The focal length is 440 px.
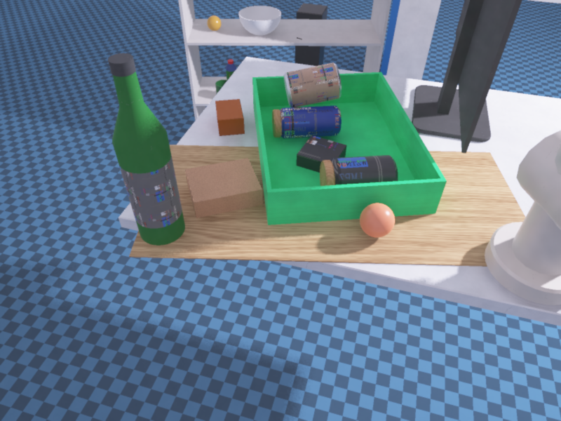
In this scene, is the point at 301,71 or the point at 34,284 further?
the point at 34,284

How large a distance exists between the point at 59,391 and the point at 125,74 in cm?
131.6

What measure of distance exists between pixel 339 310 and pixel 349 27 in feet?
4.45

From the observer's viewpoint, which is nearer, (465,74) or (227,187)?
(227,187)

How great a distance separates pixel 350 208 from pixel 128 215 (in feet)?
1.27

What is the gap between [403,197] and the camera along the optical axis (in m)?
0.75

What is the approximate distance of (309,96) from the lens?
90.4cm

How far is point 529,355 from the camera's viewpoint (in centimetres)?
157.5

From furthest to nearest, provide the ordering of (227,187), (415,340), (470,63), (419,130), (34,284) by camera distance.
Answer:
(34,284)
(415,340)
(419,130)
(470,63)
(227,187)

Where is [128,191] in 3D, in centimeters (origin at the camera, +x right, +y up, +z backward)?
(-22.6, 2.9, -65.6)

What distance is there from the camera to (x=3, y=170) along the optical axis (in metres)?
2.32

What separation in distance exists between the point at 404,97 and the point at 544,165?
1.846 feet

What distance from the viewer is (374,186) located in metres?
0.72

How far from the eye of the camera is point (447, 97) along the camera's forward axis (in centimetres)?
98.9

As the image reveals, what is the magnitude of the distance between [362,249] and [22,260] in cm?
169.2

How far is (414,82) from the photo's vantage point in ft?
3.78

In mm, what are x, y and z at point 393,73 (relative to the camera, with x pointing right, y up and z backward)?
(489, 592, -1900)

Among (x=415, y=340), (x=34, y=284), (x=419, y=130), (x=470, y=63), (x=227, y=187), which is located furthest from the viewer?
(x=34, y=284)

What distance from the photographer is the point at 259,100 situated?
3.381 feet

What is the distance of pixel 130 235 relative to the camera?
6.509ft

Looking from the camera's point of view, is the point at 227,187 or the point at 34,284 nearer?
the point at 227,187

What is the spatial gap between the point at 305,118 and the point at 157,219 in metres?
0.39

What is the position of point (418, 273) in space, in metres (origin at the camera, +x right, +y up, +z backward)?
(0.216, -0.098, -0.688)
